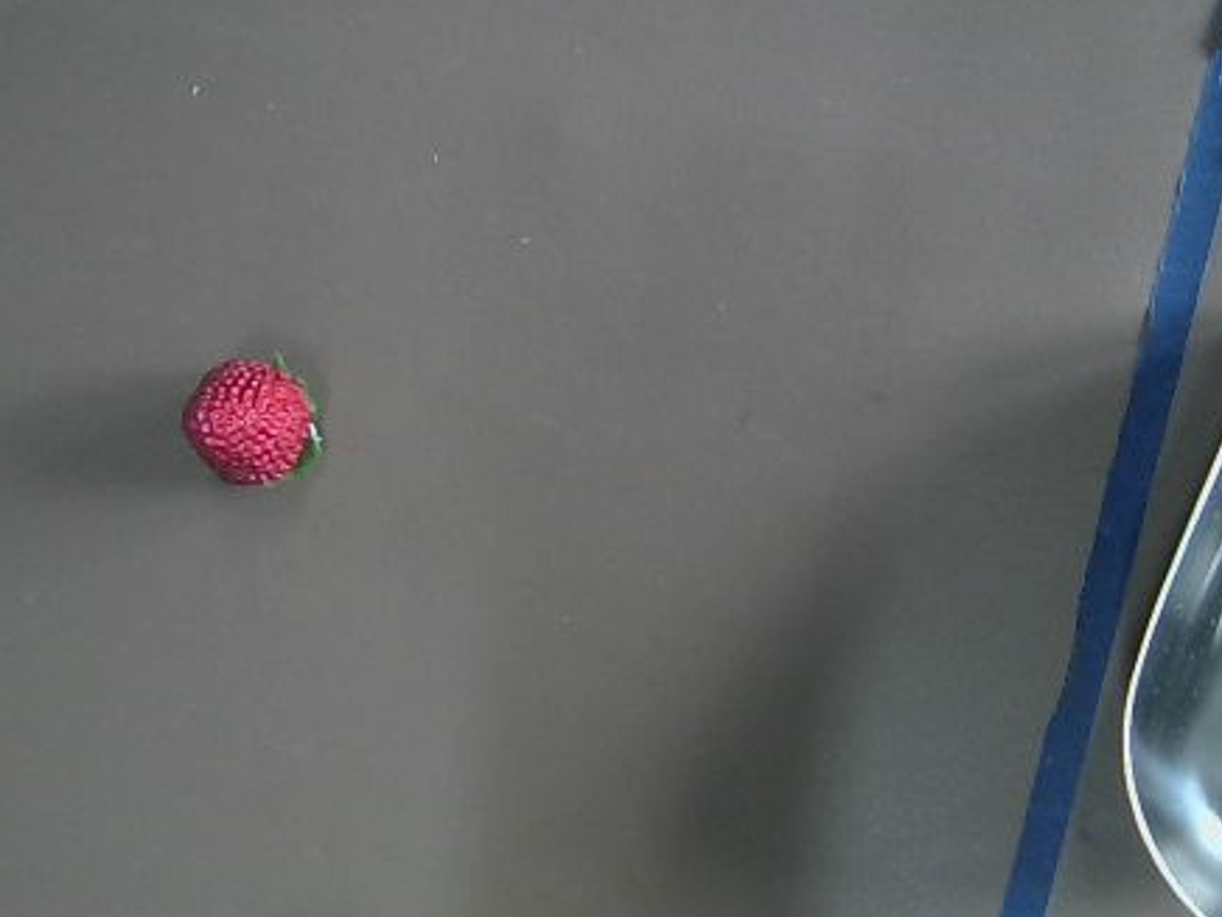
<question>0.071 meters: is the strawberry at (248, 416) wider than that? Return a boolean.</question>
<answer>False</answer>
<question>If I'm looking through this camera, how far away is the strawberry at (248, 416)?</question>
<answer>Roughly 12.7 inches.</answer>
